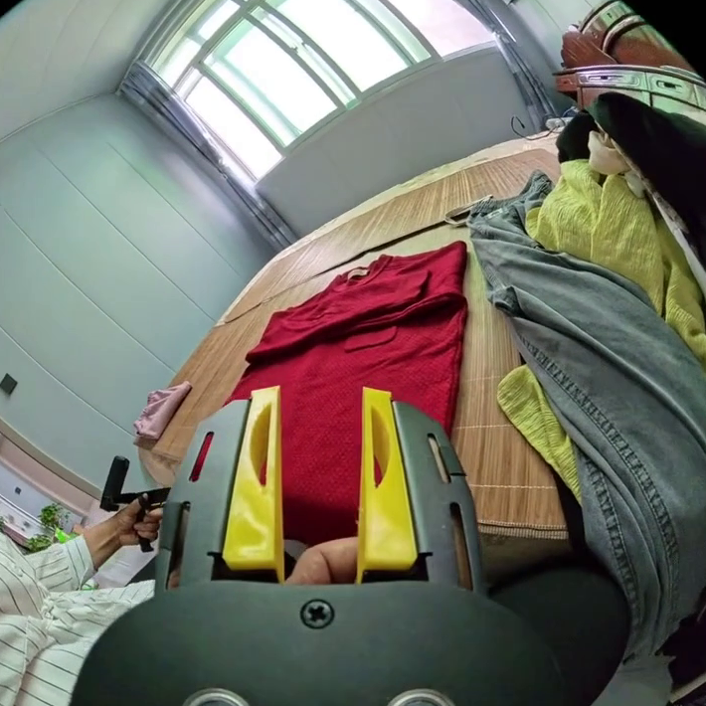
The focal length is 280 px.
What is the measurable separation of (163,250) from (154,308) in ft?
1.68

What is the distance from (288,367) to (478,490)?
449mm

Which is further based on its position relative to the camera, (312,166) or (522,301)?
(312,166)

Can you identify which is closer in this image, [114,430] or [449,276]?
[449,276]

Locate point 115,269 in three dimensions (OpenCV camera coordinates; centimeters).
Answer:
(-168.3, -69.3, 152.9)

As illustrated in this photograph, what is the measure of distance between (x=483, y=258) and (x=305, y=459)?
1.492 feet

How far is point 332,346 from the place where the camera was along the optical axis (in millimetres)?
562

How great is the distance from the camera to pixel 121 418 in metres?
1.48

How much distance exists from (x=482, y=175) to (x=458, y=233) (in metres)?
0.55

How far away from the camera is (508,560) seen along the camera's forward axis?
0.21m

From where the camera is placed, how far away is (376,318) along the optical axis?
53.7cm

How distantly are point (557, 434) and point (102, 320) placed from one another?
7.517 ft

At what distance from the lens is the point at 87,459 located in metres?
1.20

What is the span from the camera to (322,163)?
2157mm

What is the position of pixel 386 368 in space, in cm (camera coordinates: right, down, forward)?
(5.2, 2.3, 43.4)

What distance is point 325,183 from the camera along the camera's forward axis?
2.31 m

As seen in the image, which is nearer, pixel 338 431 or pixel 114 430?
pixel 338 431

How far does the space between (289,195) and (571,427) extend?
292.8 cm

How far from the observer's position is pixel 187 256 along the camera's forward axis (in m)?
2.06

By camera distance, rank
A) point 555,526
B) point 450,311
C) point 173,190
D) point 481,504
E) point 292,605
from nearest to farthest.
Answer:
point 292,605
point 555,526
point 481,504
point 450,311
point 173,190

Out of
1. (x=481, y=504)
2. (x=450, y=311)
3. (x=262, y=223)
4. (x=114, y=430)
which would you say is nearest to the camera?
(x=481, y=504)

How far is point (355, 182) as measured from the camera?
2.21m

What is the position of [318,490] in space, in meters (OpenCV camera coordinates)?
(-0.040, 0.166, 0.307)
